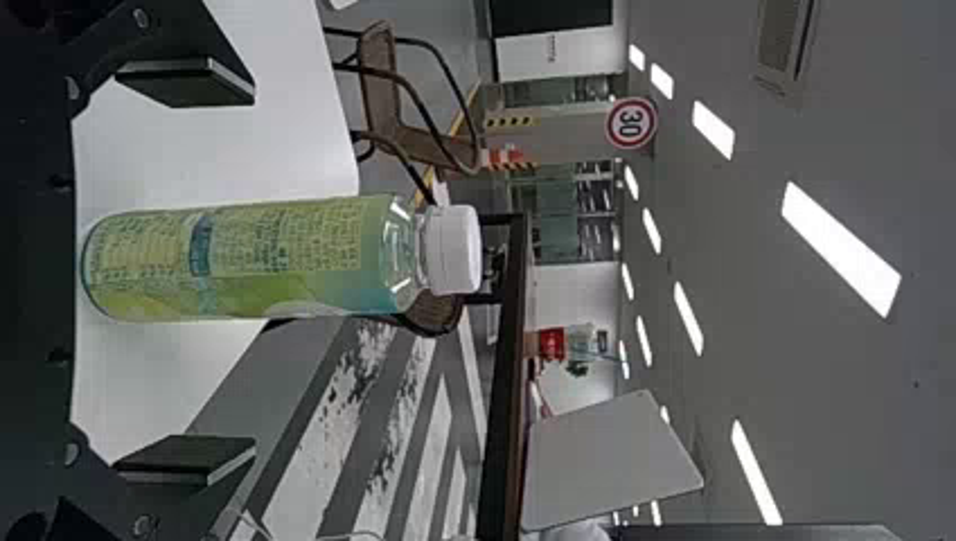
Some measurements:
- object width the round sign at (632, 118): 46.3 centimeters
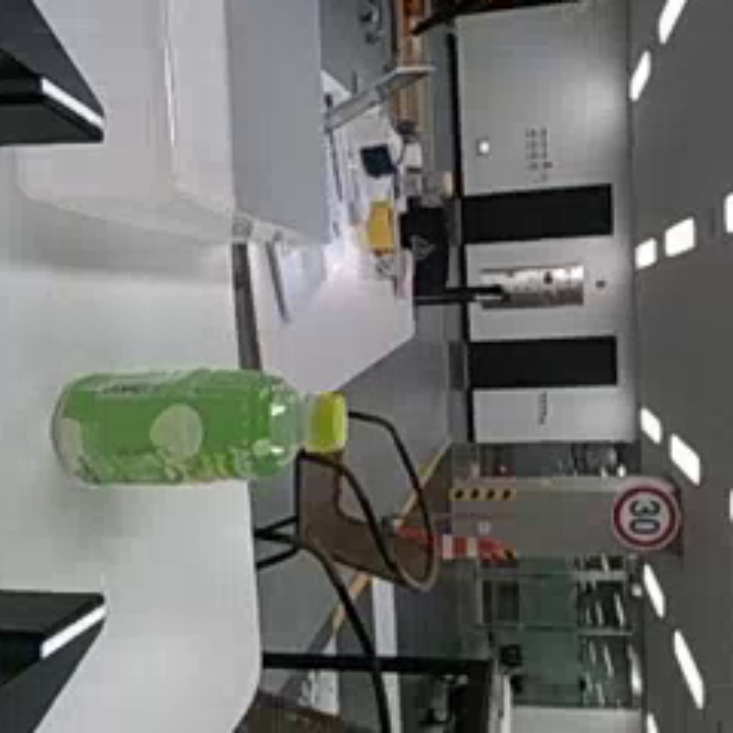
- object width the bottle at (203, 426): 5.9 centimeters
